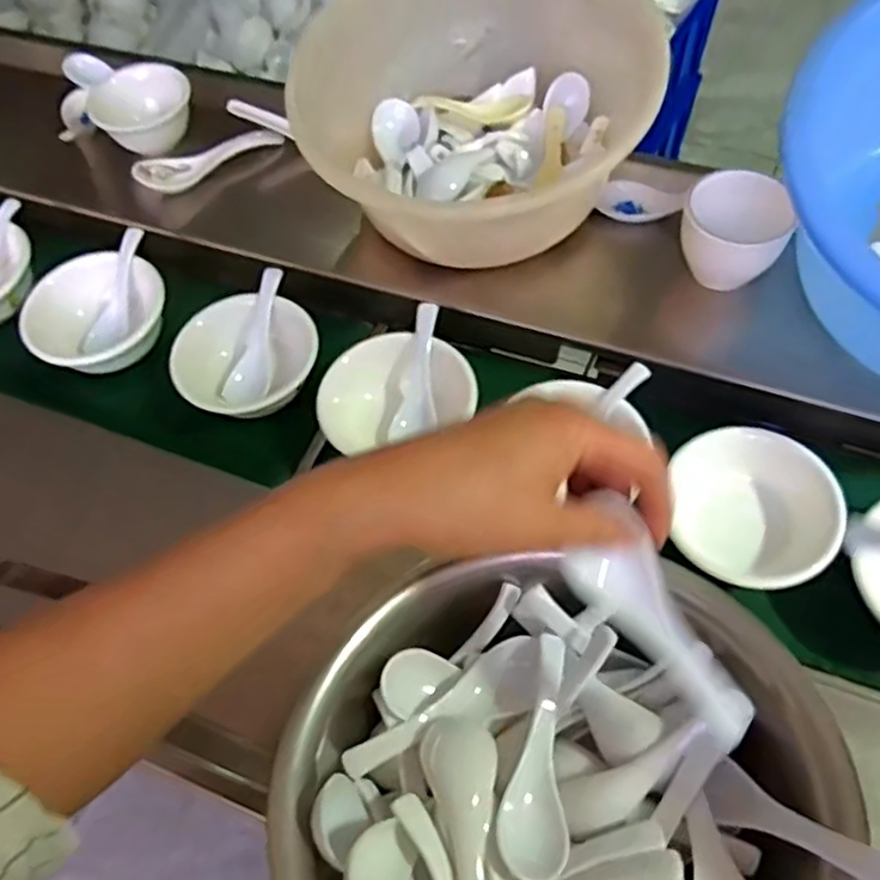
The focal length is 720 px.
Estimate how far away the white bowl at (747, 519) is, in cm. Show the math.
Endpoints: (673, 509), (847, 509)
Real size ≈ 11.8 cm
Size in pixels = 847 - 673 = 174 px
Distance = focal length * real size / size in pixels = 720 * 11.8 / 174 = 48.8 cm
